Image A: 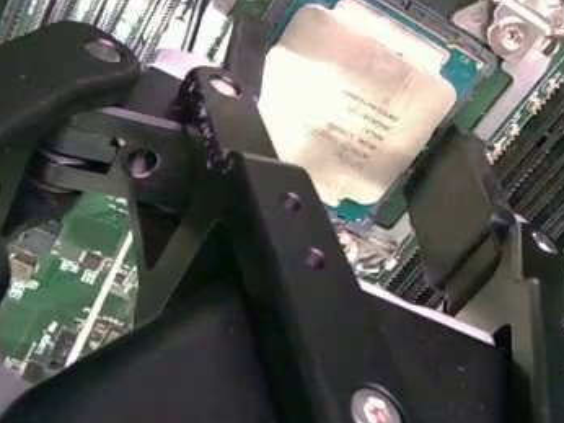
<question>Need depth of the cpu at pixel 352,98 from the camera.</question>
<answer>About 148 mm</answer>
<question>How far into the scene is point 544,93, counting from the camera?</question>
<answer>About 152 mm</answer>
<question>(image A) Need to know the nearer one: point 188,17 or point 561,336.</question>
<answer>Point 561,336</answer>
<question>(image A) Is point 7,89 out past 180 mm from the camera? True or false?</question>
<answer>False</answer>
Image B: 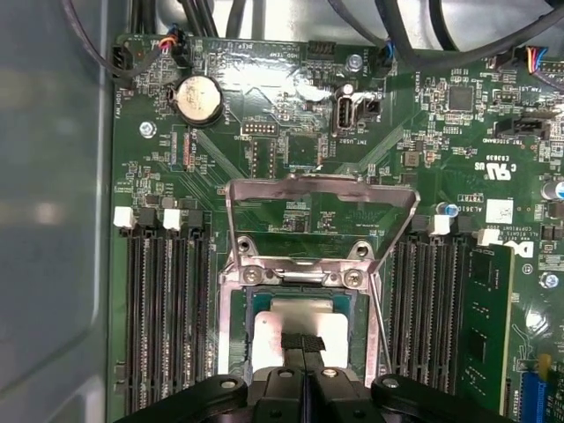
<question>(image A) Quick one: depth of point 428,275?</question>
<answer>About 135 mm</answer>
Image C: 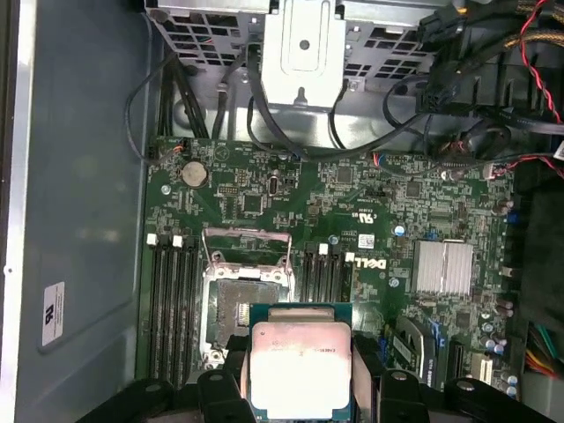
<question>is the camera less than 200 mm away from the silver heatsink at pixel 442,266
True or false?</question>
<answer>False</answer>
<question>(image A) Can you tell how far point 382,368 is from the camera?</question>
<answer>About 69 mm</answer>
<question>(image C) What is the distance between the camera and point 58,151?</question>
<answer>About 165 mm</answer>
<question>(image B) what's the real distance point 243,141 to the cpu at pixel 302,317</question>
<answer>About 87 mm</answer>
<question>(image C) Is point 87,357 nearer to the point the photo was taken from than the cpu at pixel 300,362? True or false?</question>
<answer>False</answer>
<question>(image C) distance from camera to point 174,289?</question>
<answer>About 291 mm</answer>
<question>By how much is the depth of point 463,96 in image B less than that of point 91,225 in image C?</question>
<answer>44 mm</answer>
